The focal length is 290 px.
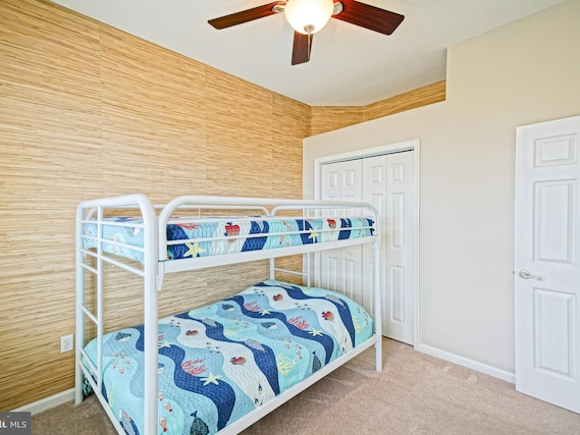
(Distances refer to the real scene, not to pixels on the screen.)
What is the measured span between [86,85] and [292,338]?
2.24 metres

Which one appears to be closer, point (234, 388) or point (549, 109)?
point (234, 388)

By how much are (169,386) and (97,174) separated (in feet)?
5.04

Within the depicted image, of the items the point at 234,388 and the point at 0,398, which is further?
the point at 0,398

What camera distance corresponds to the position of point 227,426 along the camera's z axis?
131 centimetres

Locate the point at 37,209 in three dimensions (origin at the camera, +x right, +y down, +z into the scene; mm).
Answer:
(-1602, -51, 1804)

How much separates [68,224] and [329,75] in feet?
8.41

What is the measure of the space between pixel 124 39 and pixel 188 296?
6.92ft

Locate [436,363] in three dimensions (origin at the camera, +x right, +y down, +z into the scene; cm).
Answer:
(123, 122, 242)

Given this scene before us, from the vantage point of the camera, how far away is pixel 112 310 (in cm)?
211

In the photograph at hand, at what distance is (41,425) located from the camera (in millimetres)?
1706

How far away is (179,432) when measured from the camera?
117cm

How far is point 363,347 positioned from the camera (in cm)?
223

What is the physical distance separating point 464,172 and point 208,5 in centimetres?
226

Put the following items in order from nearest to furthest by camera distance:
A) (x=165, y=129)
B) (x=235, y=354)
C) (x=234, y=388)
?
(x=234, y=388) < (x=235, y=354) < (x=165, y=129)

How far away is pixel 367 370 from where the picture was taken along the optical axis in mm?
2330

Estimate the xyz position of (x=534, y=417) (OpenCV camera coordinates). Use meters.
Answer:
(1.51, 1.24, 1.80)

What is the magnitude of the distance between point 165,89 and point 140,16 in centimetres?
51

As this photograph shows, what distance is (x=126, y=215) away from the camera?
2.21 meters

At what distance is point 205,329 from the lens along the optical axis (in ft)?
6.64

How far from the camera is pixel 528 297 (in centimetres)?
202

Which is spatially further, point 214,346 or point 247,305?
point 247,305

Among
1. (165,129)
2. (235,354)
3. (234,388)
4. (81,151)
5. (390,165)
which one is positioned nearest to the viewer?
(234,388)
